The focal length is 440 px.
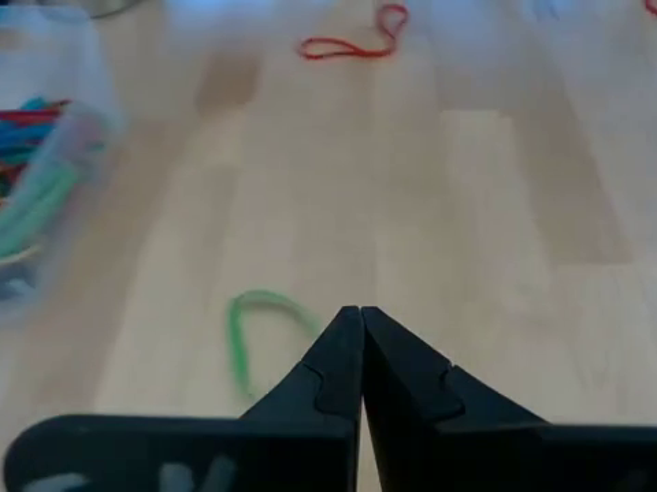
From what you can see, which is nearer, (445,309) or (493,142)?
(445,309)

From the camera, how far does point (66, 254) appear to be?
26.5 cm

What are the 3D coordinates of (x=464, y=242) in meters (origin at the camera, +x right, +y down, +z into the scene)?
(0.079, -0.002, 0.262)

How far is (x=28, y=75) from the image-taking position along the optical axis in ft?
1.24

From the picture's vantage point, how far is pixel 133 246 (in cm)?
26.7

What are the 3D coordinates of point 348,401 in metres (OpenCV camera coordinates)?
(0.003, 0.022, 0.062)

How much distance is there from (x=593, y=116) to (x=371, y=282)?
211 mm

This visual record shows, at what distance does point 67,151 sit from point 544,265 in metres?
0.29

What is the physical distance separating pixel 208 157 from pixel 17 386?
0.591 feet

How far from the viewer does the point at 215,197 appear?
0.945 feet

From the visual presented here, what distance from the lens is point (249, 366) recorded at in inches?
8.71

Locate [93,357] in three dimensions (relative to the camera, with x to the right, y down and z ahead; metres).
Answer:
(-0.124, 0.059, 0.226)

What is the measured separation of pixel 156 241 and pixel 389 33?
0.896ft

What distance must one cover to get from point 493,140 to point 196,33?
284mm

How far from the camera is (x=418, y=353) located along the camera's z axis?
3.11 inches

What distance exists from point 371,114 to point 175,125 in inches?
5.83

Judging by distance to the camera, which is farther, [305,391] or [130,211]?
[130,211]

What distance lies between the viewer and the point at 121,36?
41.0 centimetres

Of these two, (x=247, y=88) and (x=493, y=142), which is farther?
(x=247, y=88)

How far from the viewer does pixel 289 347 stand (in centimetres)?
22.7

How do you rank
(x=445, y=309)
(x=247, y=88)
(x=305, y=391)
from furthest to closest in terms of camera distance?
1. (x=247, y=88)
2. (x=445, y=309)
3. (x=305, y=391)

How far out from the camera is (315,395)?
0.06 m

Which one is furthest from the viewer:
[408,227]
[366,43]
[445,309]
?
[366,43]
